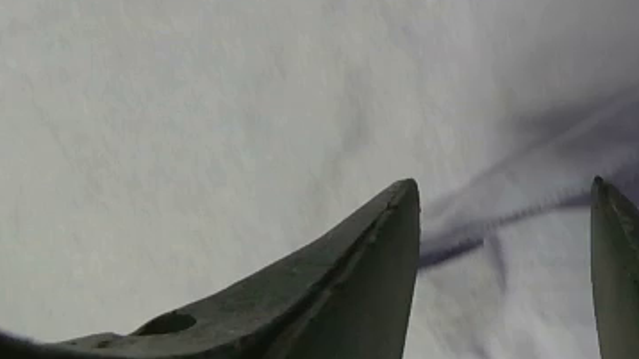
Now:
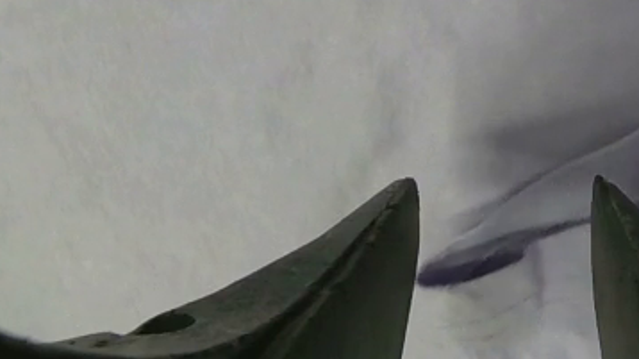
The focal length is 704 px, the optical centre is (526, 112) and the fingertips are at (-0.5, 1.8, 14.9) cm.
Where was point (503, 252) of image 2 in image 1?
[467, 240]
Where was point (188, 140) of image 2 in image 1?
[177, 139]
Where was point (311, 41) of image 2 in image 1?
[282, 45]
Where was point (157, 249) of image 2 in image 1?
[155, 242]
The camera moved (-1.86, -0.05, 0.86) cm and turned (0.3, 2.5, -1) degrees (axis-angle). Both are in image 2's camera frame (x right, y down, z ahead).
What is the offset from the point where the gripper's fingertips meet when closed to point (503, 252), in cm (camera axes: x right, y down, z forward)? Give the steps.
Match in image 1: (467, 240)
Lens distortion: small
Corrected for the turn = (467, 240) rotated by (-0.3, -2.5, 1) degrees = (434, 243)
Shift in x = 434 - 503 = -69 px
Pixels from centre = 434 - 526 = -92 px
Depth = (focal length × move right - pixels from centre × move ahead) / shift = (704 × (-1.86) - (-92) × 0.86) / (-69) = (-1309.44 - (-79.12)) / (-69) = -1230.32 / (-69) = 17.8 cm
Right of the camera = (x - centre x) × depth / focal length = (503 - 526) × 17.8 / 704 = -0.6 cm
Down from the camera = (y - centre y) × depth / focal length = (252 - 112) × 17.8 / 704 = 3.5 cm
Offset = (right, down, depth) - fingertips = (-0.6, 3.5, 17.8) - (-0.5, 1.8, 14.9) = (-0.1, 1.7, 2.9) cm
If I closed now, would that point be between the fingertips? no
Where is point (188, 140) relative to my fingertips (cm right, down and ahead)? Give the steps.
Match in image 1: (177, 139)
Lens distortion: small
Corrected for the turn = (177, 139) rotated by (-0.3, -2.5, 1) degrees = (137, 137)
Shift in x = 137 - 188 = -51 px
Pixels from centre = 137 - 526 = -389 px
Depth = (focal length × move right - pixels from centre × move ahead) / shift = (704 × (-1.86) - (-389) × 0.86) / (-51) = (-1309.44 - (-334.54)) / (-51) = -974.9 / (-51) = 19.1 cm
Right of the camera = (x - centre x) × depth / focal length = (188 - 526) × 19.1 / 704 = -9.2 cm
Down from the camera = (y - centre y) × depth / focal length = (140 - 112) × 19.1 / 704 = 0.8 cm
Offset = (right, down, depth) - fingertips = (-9.2, 0.8, 19.1) - (-0.5, 1.8, 14.9) = (-8.7, -1.0, 4.2) cm
If I closed now, would that point be between the fingertips? no
